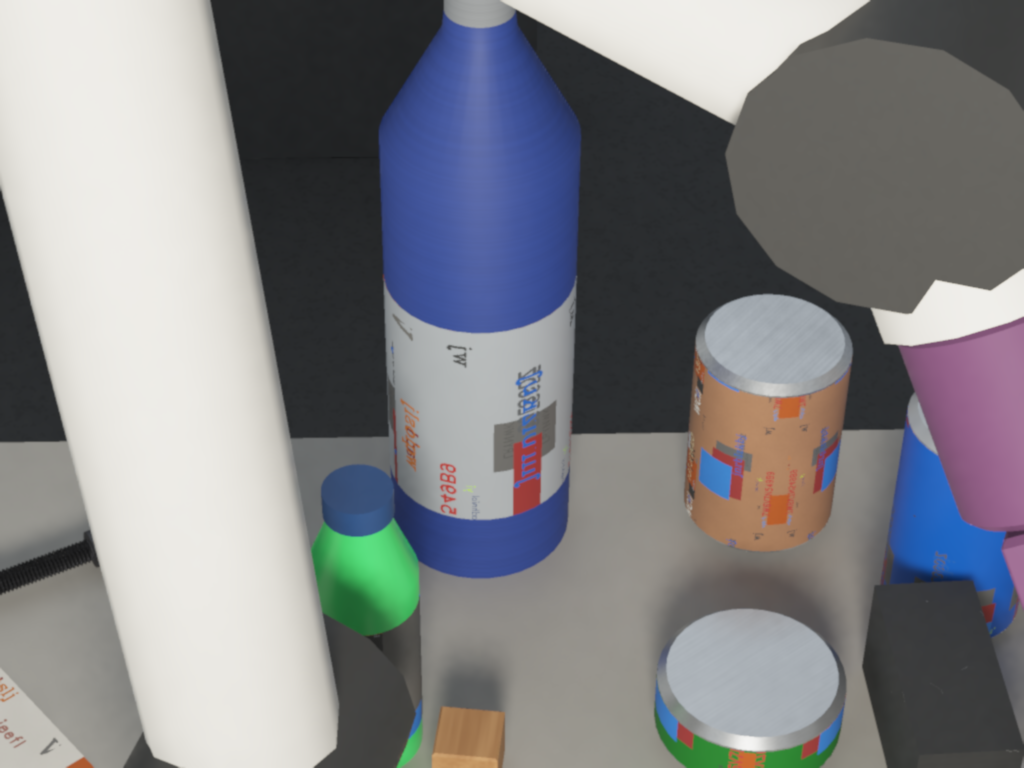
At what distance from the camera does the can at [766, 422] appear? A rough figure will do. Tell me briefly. Around 43 inches.
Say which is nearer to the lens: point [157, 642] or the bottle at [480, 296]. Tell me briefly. Point [157, 642] is nearer the lens.
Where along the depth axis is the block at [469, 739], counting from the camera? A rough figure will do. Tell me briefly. 41 inches.
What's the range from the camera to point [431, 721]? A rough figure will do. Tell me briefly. Around 43 inches.
